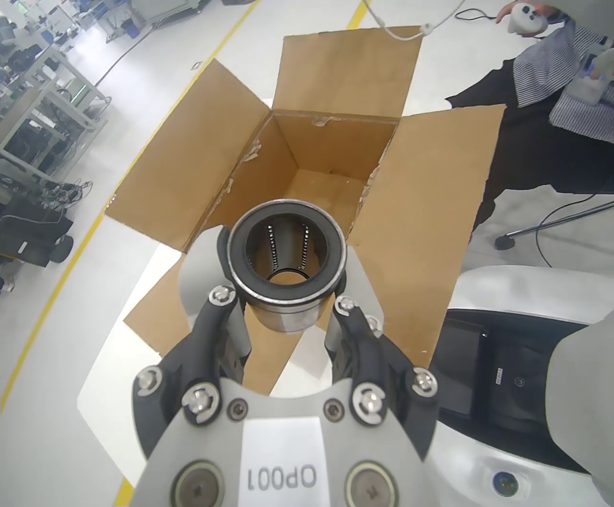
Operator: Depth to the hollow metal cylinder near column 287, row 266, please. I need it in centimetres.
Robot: ~15.5 cm.
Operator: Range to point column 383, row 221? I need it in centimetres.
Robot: ~25.0 cm.
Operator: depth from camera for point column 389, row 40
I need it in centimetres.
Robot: ~29.9 cm.
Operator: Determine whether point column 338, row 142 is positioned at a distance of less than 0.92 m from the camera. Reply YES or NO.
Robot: YES.
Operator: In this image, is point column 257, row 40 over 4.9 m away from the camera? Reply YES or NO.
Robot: NO.
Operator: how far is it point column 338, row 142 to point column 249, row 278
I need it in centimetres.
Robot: ~38.1 cm.
